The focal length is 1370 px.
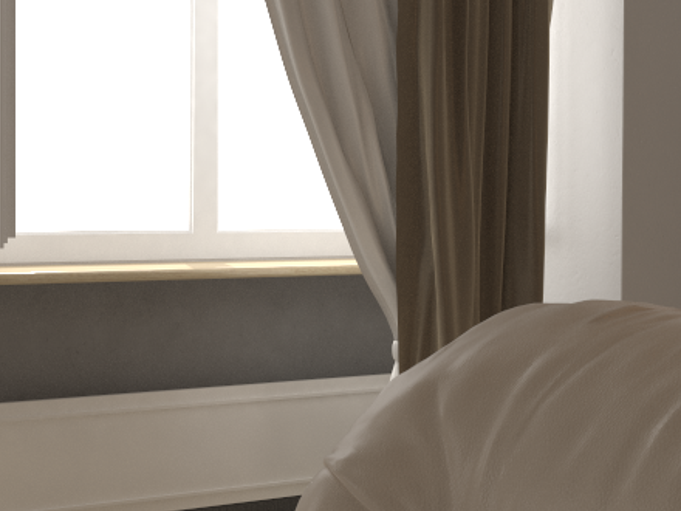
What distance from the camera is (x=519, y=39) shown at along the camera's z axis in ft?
12.3

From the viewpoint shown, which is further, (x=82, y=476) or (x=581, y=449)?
(x=82, y=476)

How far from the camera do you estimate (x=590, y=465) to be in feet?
3.65

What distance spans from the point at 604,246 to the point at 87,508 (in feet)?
5.35

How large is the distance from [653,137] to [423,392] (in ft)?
8.82

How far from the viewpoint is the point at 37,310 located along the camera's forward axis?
389 centimetres

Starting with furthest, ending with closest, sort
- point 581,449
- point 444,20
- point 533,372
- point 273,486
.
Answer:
1. point 273,486
2. point 444,20
3. point 533,372
4. point 581,449

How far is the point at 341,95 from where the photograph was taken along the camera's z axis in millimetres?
3538

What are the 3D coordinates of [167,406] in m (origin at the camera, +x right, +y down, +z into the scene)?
(-0.50, 0.43, 3.98)

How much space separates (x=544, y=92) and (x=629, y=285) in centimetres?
59

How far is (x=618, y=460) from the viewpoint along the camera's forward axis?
1.09m

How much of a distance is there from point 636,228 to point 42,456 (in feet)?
5.80

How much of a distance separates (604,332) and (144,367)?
292 cm

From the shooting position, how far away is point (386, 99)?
3.61 metres

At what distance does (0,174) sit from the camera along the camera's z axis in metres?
3.24

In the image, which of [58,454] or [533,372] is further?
[58,454]

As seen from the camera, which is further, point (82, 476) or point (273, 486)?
point (273, 486)

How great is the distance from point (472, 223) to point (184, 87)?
1142 mm

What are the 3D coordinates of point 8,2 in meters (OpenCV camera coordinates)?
(-0.79, -0.60, 3.25)

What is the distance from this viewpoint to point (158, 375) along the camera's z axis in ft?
13.4

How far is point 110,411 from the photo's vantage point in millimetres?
3889

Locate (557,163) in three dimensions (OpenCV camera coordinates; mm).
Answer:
(643, -272, 4042)

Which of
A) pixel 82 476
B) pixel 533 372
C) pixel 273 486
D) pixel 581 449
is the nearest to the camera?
pixel 581 449
